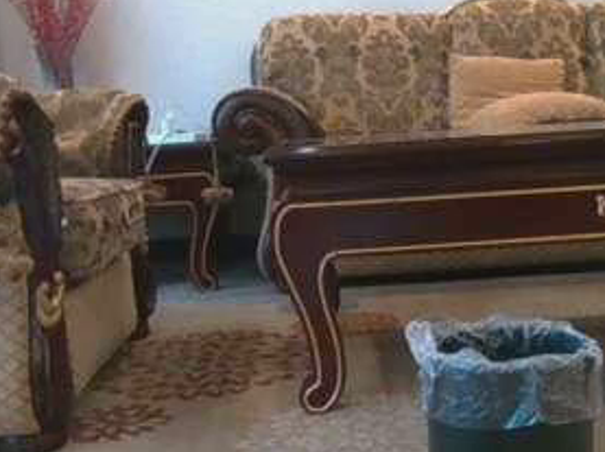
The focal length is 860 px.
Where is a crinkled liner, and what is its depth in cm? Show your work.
Location: (499, 374)
Edges: (420, 373), (599, 373)
Apparent size = 599 − 420 = 179 px
Actual size ≈ 21.9 cm
Depth = focal length × actual size / apparent size = 860 × 21.9 / 179 = 105.2 cm
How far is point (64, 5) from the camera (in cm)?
341.9
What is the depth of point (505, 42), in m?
3.33
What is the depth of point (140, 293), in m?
2.30
